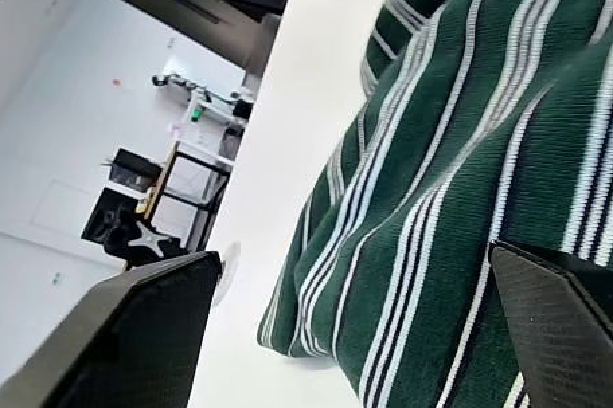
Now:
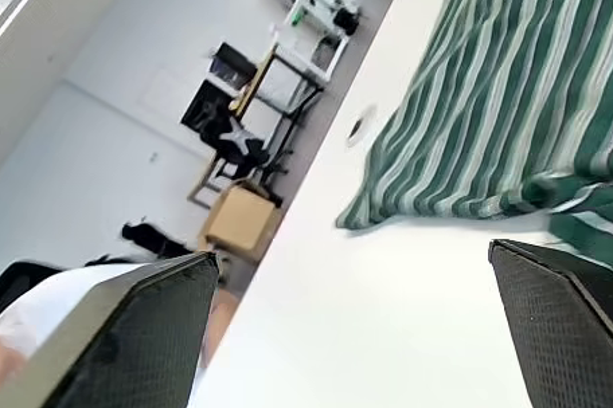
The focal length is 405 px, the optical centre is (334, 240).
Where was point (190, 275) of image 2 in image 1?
on the gripper
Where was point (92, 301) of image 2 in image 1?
on the gripper
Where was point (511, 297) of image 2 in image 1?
on the gripper
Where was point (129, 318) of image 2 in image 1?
on the gripper
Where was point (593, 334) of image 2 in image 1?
on the gripper
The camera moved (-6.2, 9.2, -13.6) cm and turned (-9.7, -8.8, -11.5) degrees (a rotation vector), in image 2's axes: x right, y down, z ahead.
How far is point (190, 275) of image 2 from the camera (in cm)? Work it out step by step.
Same point in image 1: it moves with the camera, so can't triangulate
Depth by eye: about 8.5 cm
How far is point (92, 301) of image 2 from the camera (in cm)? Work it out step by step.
Same point in image 1: it moves with the camera, so can't triangulate
Depth by eye: about 6.6 cm
